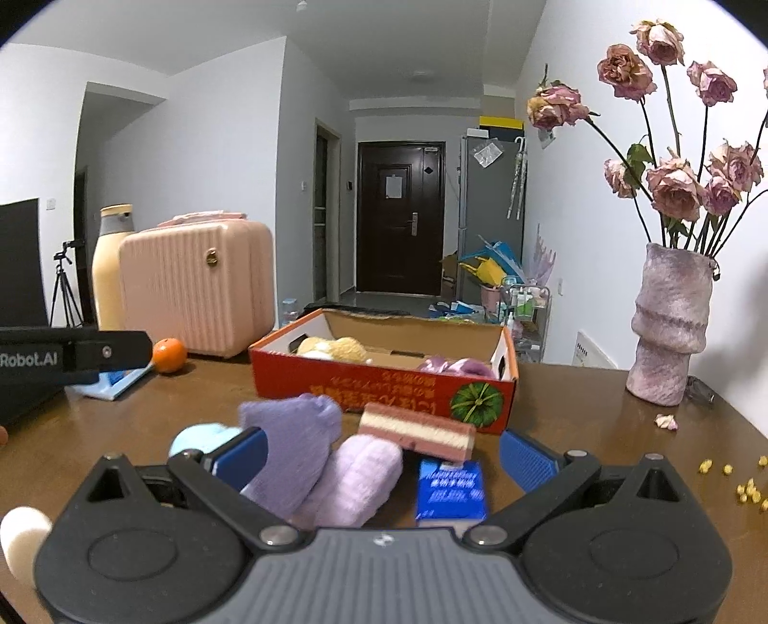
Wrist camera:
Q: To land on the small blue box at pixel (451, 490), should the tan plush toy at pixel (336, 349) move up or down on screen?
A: down
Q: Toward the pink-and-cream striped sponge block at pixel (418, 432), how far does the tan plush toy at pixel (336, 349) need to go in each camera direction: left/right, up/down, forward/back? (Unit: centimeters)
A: right: 9.6cm, down: 6.9cm, back: 20.1cm
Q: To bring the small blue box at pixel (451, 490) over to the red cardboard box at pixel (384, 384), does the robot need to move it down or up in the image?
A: up
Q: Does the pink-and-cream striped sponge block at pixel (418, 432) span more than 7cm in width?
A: nope
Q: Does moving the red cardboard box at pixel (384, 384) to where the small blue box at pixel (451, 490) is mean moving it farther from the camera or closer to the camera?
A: closer
